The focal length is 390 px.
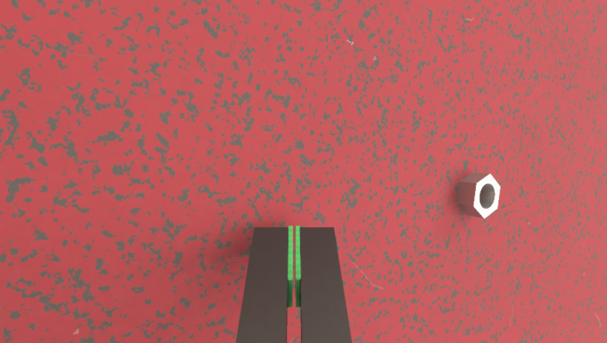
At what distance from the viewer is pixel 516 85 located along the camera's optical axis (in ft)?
0.701

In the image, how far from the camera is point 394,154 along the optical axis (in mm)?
170

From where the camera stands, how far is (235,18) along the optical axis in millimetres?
129

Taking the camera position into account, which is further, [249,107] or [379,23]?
[379,23]

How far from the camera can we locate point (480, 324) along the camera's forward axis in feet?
0.699

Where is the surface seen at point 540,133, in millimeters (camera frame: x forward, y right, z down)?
(230, 141, -22)

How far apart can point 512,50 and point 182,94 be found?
0.591ft

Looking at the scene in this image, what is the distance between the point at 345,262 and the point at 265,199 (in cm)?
4.7

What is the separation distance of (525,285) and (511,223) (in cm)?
4.4

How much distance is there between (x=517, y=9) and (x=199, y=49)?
17.8 cm

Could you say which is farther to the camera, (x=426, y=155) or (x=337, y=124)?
(x=426, y=155)

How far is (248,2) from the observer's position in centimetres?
13.0

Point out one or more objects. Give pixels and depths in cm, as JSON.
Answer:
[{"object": "nut", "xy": [472, 194], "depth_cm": 18.7}]

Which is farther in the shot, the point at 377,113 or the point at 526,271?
the point at 526,271

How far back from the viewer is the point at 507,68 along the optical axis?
0.208 metres

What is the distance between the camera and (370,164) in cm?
16.4

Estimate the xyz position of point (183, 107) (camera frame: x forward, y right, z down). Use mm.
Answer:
(122, -38, -20)

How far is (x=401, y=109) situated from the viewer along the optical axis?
170 mm
